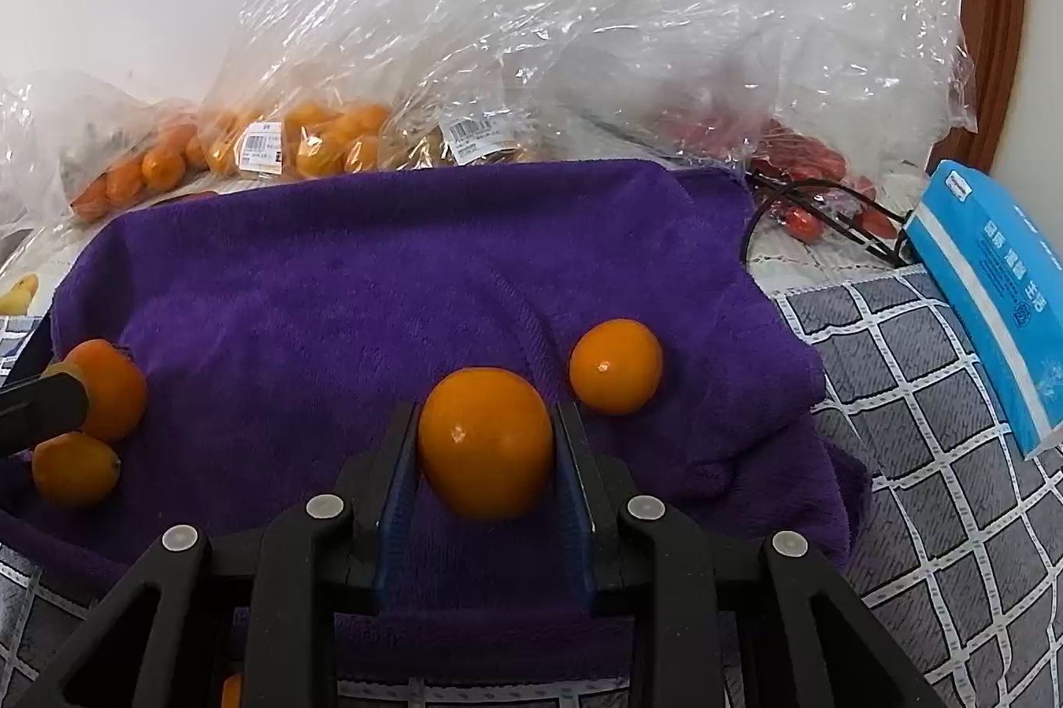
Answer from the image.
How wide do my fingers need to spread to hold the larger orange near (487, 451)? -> approximately 30 millimetres
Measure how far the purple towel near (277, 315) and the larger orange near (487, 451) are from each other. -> approximately 152 millimetres
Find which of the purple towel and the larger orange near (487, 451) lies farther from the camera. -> the purple towel
